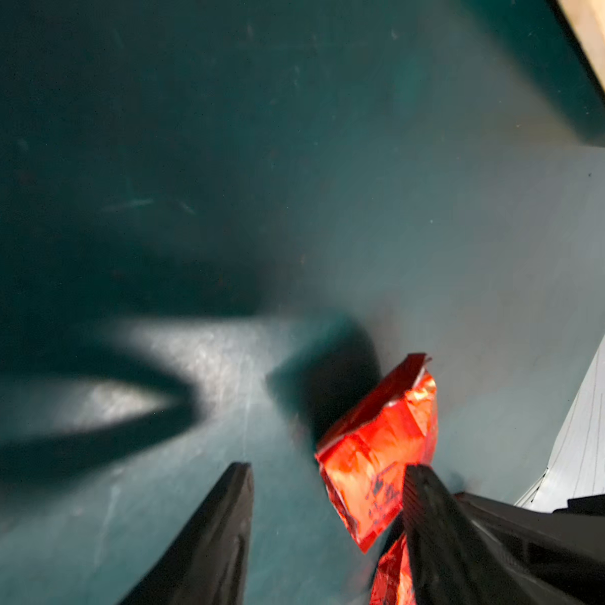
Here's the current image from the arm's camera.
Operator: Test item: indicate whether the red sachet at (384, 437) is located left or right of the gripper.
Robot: Right
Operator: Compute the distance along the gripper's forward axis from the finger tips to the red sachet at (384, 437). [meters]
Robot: 0.026 meters
